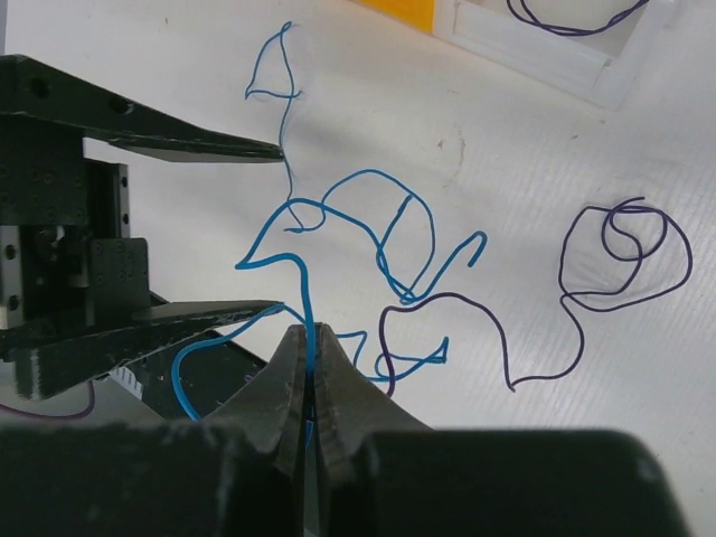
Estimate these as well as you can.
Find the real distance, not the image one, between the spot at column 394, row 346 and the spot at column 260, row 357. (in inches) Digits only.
5.6

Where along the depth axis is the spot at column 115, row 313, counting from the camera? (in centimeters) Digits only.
22.8

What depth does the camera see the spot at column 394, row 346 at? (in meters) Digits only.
0.395

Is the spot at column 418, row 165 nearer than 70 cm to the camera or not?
Yes.

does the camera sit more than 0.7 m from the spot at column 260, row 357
No.

